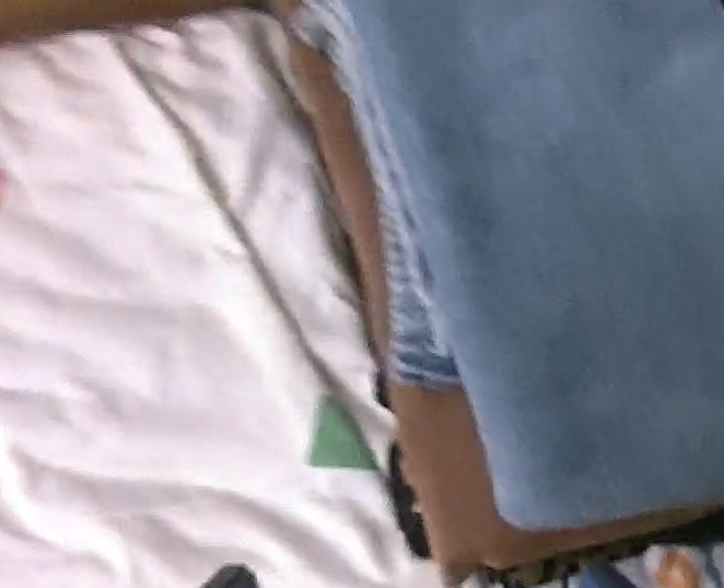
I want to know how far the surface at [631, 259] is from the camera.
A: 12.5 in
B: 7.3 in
A
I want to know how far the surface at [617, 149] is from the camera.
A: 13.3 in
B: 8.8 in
A
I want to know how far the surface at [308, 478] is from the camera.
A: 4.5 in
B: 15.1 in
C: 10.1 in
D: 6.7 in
B
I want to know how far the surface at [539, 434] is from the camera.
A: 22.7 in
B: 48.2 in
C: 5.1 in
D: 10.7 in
D
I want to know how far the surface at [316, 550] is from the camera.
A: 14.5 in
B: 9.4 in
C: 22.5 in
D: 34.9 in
A
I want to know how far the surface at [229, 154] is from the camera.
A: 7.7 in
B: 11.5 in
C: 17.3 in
C
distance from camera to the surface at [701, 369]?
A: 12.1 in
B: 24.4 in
A
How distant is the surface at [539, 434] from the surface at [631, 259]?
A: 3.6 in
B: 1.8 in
A
